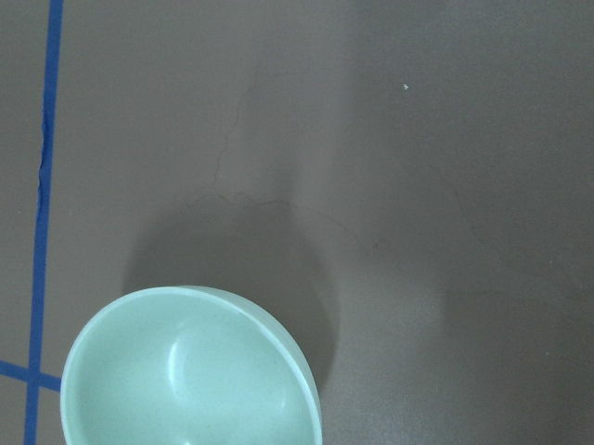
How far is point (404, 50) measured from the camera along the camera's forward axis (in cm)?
21.7

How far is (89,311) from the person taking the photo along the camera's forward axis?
0.278 m

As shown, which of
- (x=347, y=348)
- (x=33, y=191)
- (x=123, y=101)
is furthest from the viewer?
(x=33, y=191)

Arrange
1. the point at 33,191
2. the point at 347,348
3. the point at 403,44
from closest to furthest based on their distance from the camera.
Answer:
the point at 403,44, the point at 347,348, the point at 33,191

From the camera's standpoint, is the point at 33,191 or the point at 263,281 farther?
the point at 33,191

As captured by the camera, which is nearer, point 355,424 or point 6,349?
point 355,424

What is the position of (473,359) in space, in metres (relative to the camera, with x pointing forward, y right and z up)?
(0.221, 0.091, -0.072)

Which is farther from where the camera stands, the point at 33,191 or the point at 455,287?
the point at 33,191

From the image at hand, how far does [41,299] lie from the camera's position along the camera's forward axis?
28.6 centimetres

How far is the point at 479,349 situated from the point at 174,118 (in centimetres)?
21.1

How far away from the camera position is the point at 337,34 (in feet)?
0.736

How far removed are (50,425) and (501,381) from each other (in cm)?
29.0

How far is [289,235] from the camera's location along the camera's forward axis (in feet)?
0.789

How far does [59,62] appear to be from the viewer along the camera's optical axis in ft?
0.878

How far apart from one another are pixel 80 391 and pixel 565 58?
0.292 meters

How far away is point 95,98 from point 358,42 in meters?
0.163

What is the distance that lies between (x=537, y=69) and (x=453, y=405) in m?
0.174

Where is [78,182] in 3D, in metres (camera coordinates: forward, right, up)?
(0.272, -0.139, 0.025)

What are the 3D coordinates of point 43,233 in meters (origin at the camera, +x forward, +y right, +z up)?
(0.281, -0.167, -0.008)

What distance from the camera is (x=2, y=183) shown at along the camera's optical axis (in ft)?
0.940

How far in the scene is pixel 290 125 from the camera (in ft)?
0.770

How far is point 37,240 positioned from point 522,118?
11.70 inches

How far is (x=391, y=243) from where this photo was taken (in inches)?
8.93
